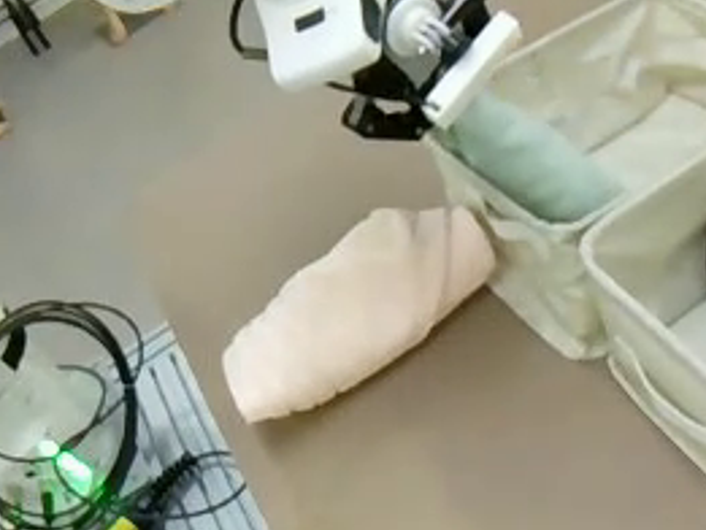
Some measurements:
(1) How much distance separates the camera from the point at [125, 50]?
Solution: Its depth is about 378.7 cm.
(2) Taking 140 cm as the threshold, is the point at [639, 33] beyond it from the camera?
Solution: no
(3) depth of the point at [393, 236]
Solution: It's 78.1 cm away.
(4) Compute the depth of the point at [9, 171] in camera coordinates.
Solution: 348.3 cm from the camera.
